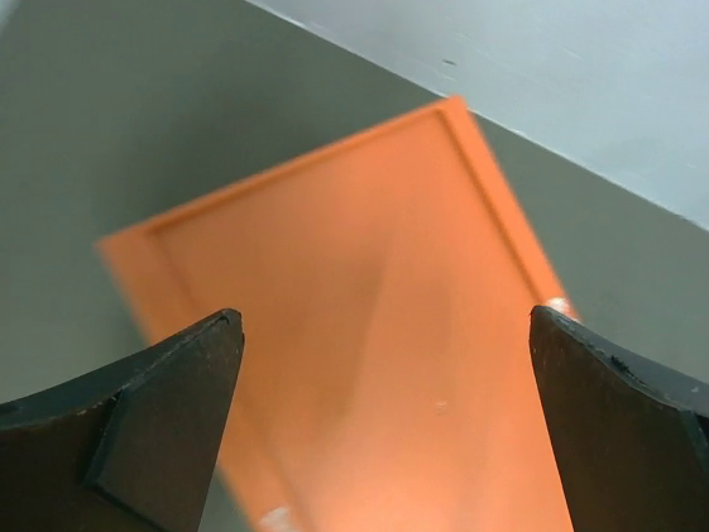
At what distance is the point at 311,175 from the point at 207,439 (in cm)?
11.0

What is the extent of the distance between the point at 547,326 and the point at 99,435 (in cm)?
10.8

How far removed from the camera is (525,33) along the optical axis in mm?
309

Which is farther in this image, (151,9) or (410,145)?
(151,9)

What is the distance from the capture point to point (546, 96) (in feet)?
1.161

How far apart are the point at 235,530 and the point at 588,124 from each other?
375 millimetres

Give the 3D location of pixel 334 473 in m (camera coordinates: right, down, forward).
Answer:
(-0.007, 0.077, 0.184)

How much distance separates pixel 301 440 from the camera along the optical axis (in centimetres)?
18.3

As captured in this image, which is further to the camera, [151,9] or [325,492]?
[151,9]

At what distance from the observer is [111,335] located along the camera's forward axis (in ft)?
0.976

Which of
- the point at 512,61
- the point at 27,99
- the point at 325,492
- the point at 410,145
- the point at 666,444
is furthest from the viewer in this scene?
the point at 512,61

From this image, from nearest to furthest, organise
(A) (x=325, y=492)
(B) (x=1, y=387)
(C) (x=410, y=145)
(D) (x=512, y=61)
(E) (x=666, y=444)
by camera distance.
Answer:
(E) (x=666, y=444), (A) (x=325, y=492), (C) (x=410, y=145), (B) (x=1, y=387), (D) (x=512, y=61)

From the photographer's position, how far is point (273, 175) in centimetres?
19.3

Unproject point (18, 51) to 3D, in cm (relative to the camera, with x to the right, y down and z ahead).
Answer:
(-20.4, -13.0, 30.5)

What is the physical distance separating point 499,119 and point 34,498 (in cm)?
39.1

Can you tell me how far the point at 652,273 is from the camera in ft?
1.431

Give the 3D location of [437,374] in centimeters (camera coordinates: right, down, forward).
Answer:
(3.4, 4.5, 20.2)

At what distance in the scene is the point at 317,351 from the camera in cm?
19.0

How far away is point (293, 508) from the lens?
0.583 feet

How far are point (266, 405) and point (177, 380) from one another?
0.081m

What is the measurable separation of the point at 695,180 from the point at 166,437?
0.453 metres

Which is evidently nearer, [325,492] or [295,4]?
[325,492]

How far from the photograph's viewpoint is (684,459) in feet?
0.224
